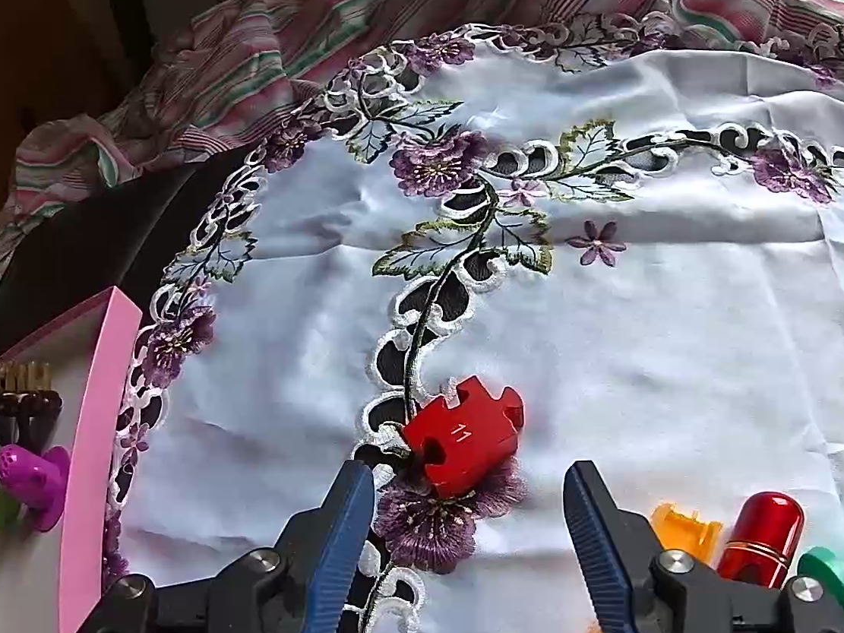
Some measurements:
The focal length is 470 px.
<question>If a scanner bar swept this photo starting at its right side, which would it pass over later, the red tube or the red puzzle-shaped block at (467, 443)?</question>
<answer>the red puzzle-shaped block</answer>
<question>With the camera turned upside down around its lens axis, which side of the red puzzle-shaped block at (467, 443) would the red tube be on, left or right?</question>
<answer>left</answer>
